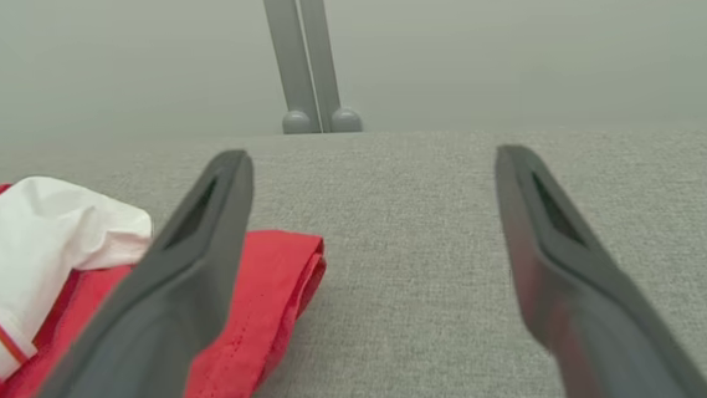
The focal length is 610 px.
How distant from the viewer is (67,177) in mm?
462

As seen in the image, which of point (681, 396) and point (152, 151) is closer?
point (681, 396)

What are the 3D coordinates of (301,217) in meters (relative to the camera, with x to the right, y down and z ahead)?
(-0.031, 0.010, 0.370)

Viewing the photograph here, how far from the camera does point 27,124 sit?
90.9 centimetres

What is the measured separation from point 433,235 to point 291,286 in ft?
0.316

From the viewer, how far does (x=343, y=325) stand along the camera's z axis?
293 mm

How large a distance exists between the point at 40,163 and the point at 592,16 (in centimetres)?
57.3

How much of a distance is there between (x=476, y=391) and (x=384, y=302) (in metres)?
0.062

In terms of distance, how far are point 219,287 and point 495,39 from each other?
0.668 meters

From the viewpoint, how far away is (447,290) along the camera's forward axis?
0.990 feet

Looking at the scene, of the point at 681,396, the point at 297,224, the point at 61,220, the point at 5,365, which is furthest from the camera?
the point at 297,224

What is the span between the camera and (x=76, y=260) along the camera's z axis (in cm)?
28.7

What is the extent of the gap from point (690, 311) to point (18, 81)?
89.3 cm

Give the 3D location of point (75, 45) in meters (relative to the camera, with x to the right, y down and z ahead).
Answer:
(-0.380, -0.209, 0.815)

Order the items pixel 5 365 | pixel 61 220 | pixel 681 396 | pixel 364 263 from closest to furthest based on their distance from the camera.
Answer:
pixel 681 396 < pixel 5 365 < pixel 61 220 < pixel 364 263

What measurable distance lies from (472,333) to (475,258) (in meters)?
0.051

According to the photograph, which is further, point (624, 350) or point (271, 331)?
point (271, 331)

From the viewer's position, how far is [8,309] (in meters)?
0.257

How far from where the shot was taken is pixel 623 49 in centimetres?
67.7

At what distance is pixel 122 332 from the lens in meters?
0.075

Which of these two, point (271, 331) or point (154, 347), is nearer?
point (154, 347)

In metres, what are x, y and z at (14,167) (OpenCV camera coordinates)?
(-0.275, -0.026, 0.495)

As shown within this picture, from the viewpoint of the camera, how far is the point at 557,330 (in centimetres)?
8.5
